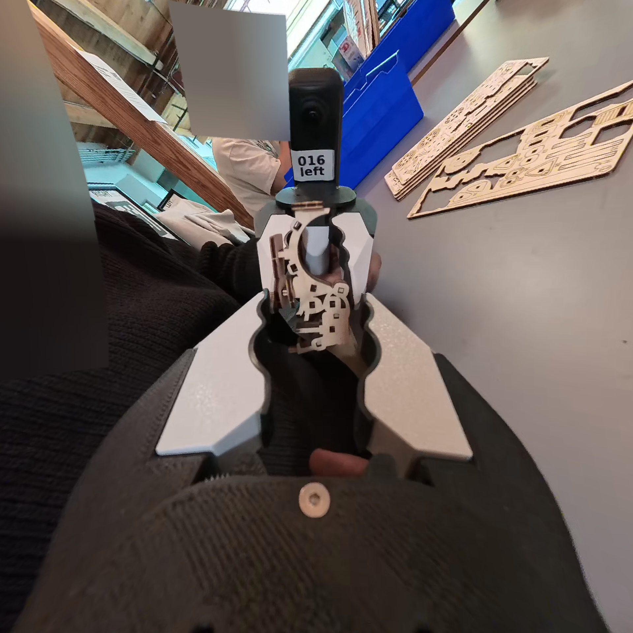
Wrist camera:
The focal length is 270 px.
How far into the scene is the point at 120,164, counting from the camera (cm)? 489.7 cm
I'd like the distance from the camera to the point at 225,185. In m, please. 1.765 m
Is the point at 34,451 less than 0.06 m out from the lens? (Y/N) N
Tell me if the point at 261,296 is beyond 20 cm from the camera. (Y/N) N
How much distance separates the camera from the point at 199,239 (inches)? 42.1 in
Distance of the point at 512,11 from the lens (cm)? 44.2 cm
